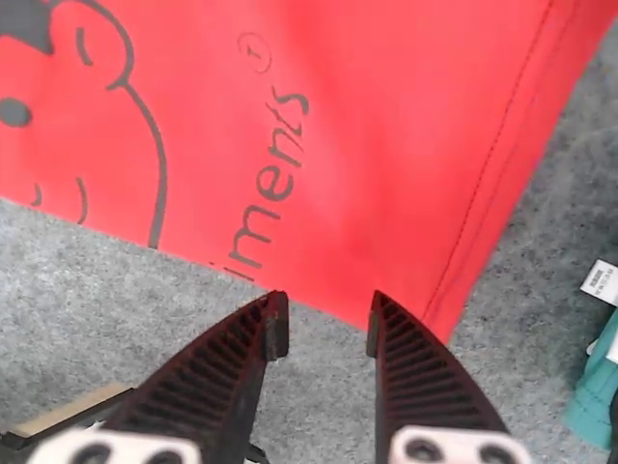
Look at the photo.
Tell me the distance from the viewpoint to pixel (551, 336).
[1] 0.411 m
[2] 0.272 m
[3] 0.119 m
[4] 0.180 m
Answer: 4
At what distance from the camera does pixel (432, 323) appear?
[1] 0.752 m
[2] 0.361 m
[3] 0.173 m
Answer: 3
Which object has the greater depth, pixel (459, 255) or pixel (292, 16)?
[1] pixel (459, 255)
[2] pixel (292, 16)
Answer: 1
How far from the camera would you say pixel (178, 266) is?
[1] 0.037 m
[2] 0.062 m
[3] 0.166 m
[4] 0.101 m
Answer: 3
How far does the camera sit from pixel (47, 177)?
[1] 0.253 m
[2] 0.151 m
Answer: 2
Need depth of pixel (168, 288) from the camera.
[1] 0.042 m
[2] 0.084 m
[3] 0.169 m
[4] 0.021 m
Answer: 3
